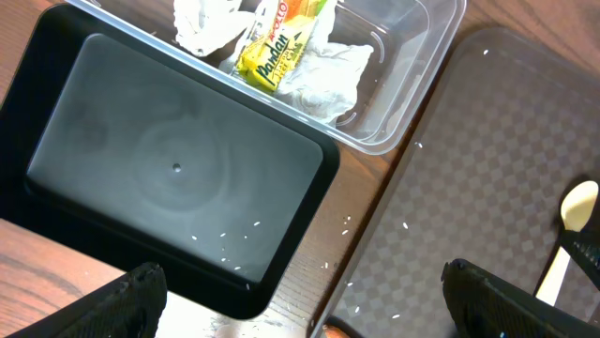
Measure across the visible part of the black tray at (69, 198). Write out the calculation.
Real size: about 27.7 cm
Edges: (6, 97), (298, 243)
Size in pixels = sqrt((298 - 6)^2 + (243 - 97)^2) = 326 px
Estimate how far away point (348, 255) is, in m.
0.321
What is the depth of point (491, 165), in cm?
31.8
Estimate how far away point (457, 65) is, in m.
0.306
